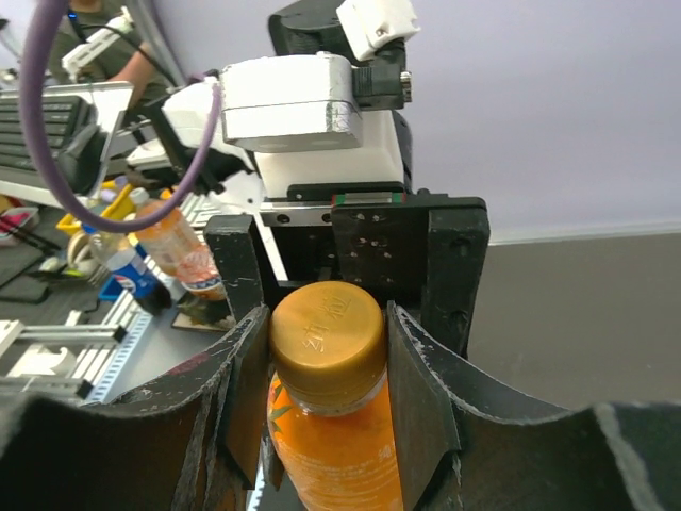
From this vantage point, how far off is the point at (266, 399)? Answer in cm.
13.5 cm
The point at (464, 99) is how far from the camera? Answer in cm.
65.0 cm
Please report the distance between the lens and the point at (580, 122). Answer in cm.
64.2 cm
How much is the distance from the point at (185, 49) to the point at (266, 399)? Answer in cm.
70.4 cm
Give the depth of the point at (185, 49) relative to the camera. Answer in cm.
67.6 cm
